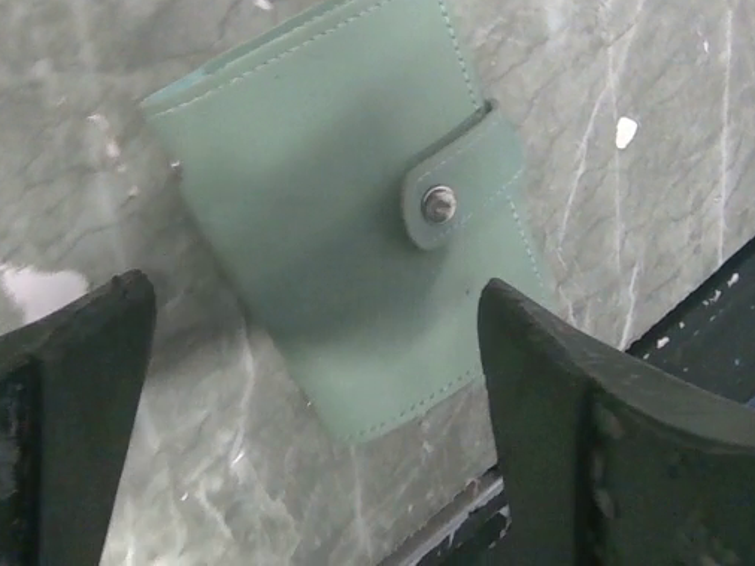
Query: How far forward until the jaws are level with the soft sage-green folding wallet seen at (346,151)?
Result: Approximately 1.1 in.
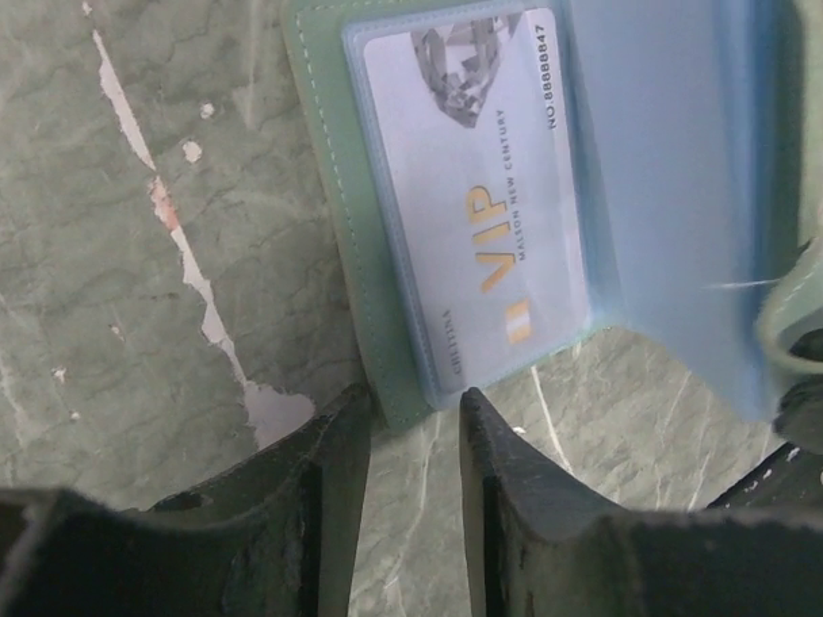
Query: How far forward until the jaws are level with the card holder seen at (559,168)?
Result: Approximately 2.1 in.
